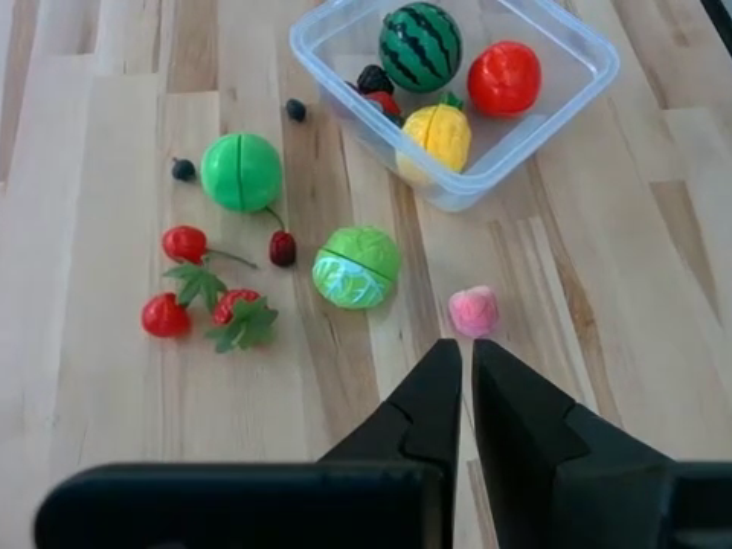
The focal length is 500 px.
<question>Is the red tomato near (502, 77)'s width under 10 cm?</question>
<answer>yes</answer>
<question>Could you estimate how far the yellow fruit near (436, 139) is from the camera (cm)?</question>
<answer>Somewhere near 31.7 cm.</answer>
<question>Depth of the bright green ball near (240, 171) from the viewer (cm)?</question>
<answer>Approximately 29.8 cm.</answer>
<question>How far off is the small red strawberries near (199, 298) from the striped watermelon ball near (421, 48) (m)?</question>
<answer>Roughly 0.222 m.</answer>
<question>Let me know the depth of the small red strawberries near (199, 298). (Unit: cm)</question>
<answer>The depth is 30.4 cm.</answer>
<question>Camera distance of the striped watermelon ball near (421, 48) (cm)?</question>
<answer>It's roughly 33.9 cm from the lens.</answer>
